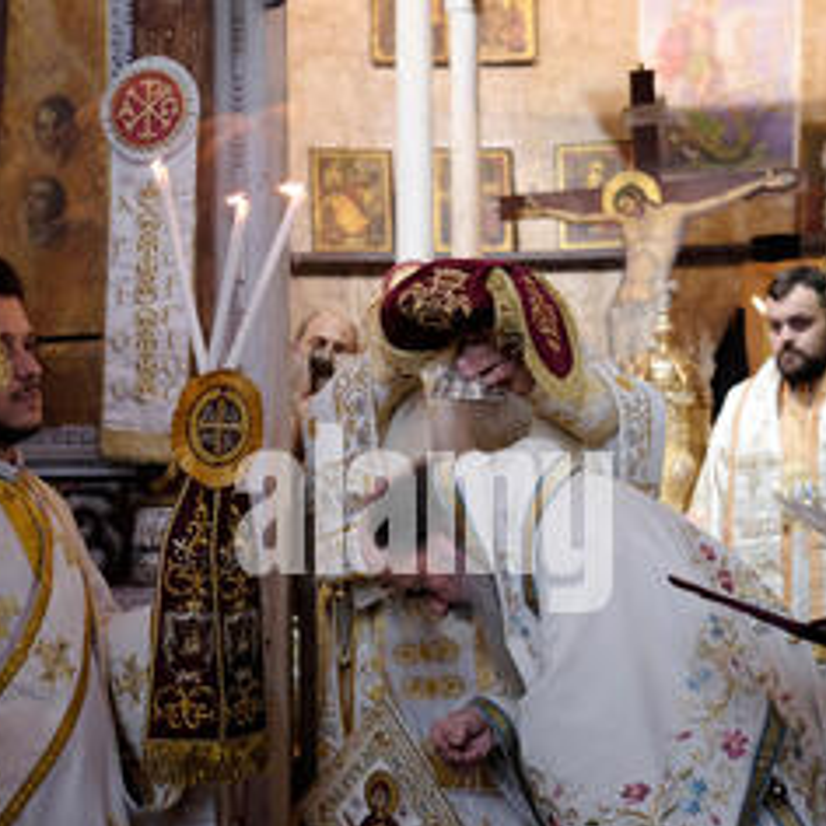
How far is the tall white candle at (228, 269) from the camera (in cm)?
268.9
